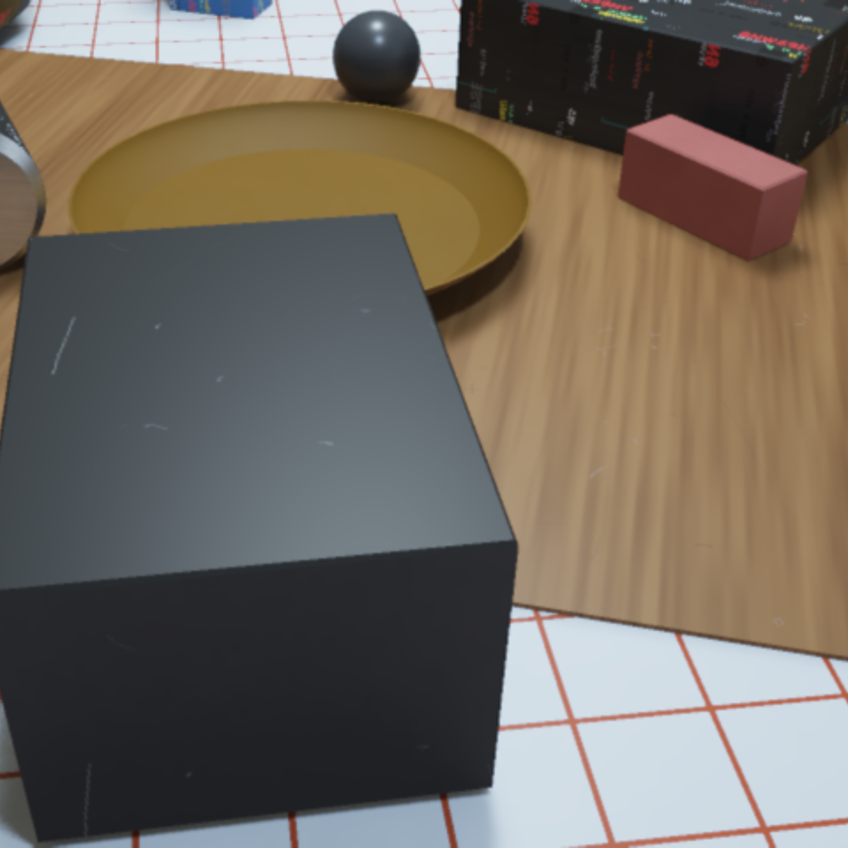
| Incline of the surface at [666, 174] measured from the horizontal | 90 deg |
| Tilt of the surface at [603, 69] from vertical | 0 deg |
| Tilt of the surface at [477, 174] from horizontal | 36 deg |
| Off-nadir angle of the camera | 53 deg |
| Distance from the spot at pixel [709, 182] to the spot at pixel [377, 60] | 156 mm |
